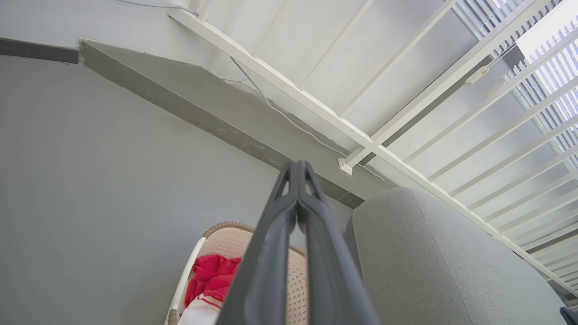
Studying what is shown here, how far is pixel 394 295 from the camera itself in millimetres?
478

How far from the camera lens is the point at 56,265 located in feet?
1.074

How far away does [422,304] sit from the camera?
1.399ft

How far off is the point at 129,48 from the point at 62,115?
0.286 m

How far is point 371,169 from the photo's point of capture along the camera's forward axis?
1.164m

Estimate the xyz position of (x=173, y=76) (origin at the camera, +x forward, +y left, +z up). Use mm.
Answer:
(689, 364, 248)

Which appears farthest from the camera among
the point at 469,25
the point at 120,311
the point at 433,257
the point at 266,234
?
the point at 469,25

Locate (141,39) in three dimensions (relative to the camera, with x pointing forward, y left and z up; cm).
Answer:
(63.8, 43.8, 34.6)

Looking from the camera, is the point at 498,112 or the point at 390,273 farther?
the point at 498,112

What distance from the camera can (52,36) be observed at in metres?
0.507

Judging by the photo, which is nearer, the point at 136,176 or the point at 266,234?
the point at 266,234

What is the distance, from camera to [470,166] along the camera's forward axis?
99.6 cm

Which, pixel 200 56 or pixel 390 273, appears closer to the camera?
pixel 390 273

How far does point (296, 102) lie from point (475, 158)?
2.795 ft

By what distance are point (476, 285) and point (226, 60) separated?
3.236ft

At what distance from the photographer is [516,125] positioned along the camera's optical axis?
798 millimetres

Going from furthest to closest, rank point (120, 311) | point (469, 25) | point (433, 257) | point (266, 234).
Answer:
point (469, 25) > point (433, 257) > point (120, 311) > point (266, 234)

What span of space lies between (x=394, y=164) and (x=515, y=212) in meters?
0.824

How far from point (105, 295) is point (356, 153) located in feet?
2.866

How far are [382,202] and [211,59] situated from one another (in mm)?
786

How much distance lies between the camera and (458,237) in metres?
0.522

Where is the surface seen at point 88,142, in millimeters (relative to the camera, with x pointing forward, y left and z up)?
(479, 451, 27)

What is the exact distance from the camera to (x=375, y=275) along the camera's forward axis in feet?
1.777
